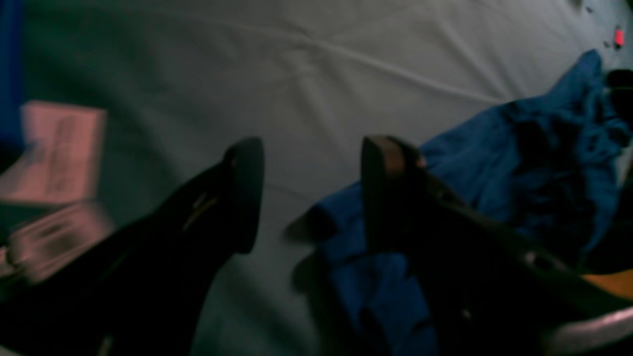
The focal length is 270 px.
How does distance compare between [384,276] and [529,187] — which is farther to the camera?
[529,187]

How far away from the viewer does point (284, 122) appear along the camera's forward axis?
0.25 metres

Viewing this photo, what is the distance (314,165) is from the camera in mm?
250

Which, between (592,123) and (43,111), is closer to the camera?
(43,111)

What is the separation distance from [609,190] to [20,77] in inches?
26.11

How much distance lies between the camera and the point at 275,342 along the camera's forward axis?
0.705 feet

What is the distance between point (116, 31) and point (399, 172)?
0.25 meters

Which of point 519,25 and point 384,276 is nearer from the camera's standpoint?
point 384,276

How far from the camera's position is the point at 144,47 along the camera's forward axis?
0.21 m

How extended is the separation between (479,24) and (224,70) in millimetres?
352

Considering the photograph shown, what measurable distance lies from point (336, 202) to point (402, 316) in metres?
0.12

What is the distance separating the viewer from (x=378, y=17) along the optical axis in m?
0.31

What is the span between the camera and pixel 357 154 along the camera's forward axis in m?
0.27

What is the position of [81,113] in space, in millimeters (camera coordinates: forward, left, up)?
(189, 171, 48)

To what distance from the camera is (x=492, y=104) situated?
35.0 centimetres

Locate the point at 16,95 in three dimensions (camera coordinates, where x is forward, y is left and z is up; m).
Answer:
(0.170, 0.199, 0.056)

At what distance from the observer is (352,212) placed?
0.24 meters

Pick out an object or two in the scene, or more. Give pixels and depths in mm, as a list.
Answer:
- shirt (495, 162): 323 mm
